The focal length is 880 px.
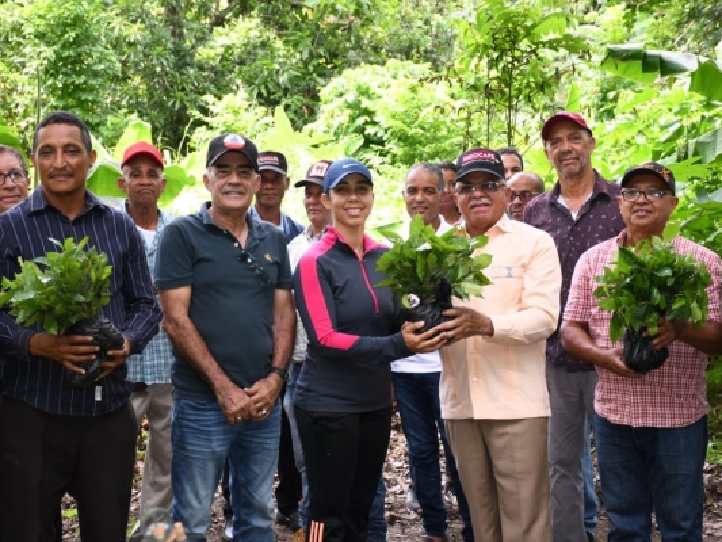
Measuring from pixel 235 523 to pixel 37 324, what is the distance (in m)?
1.65

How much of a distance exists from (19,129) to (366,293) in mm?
10585

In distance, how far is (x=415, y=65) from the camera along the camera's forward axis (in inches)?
627

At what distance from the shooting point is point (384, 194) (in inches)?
513

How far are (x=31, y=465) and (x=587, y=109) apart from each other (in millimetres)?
11172

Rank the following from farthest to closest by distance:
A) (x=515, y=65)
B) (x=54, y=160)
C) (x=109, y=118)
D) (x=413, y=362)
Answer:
(x=109, y=118)
(x=515, y=65)
(x=413, y=362)
(x=54, y=160)

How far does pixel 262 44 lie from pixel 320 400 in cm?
1351

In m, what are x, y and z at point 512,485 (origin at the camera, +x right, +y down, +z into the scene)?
(0.83, 1.17, 4.81)

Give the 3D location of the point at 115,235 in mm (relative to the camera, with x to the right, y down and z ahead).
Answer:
(-1274, -187, 4564)

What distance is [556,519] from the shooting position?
5561mm

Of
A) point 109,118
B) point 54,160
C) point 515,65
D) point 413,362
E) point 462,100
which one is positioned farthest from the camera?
point 109,118

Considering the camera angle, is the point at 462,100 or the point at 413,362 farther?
the point at 462,100

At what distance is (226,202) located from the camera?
16.2ft

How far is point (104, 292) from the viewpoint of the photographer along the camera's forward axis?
421 cm

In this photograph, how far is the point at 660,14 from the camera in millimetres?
14707

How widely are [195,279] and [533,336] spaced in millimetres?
1866

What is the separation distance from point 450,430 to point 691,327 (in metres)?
1.43

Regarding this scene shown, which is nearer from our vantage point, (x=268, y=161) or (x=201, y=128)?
(x=268, y=161)

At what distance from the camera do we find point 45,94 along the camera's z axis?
14581 mm

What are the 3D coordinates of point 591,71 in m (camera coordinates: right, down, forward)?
(4.11, -3.56, 15.79)

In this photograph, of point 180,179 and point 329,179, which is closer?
point 329,179

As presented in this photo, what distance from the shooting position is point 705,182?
858cm

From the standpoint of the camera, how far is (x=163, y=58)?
52.9ft
